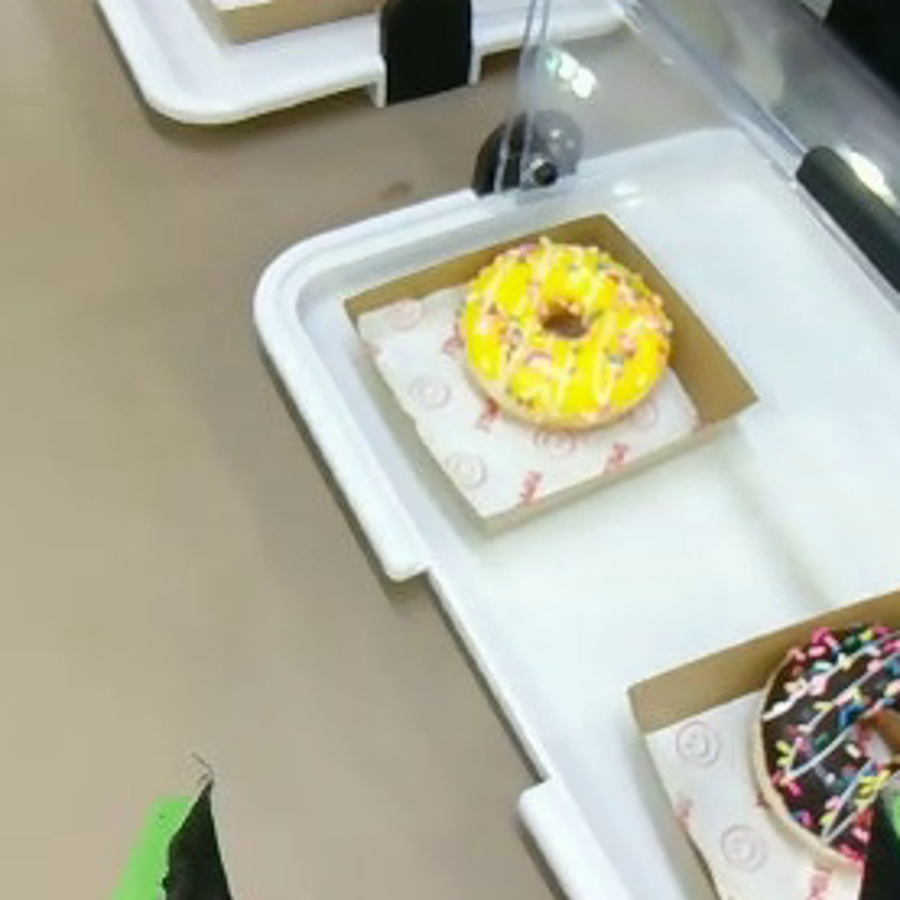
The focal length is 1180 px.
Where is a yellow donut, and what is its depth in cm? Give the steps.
Location: (566, 339)
Opposite edges: (490, 263), (633, 405)
Apparent size = √((633 − 490)² + (405 − 263)²) = 202 px
Actual size ≈ 9.4 cm
Distance = focal length × actual size / apparent size = 1180 × 9.4 / 202 = 54.9 cm
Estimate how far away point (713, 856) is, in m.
0.410
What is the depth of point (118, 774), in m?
0.424
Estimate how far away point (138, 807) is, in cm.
41.8
